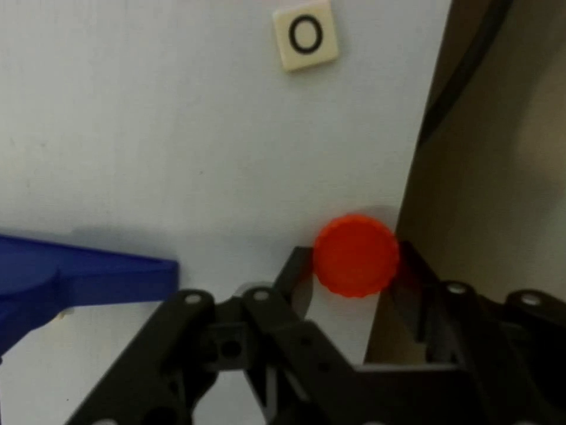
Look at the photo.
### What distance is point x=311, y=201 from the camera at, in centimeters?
roughly 16.2 centimeters

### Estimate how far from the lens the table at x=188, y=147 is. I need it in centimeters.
roughly 15.7 centimeters

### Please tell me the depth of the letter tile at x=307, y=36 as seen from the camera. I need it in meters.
roughly 0.140 meters

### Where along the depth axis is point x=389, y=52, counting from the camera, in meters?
roughly 0.144 meters

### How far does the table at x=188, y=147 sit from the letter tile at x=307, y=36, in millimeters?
roughly 56 millimeters

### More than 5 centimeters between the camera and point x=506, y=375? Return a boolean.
true

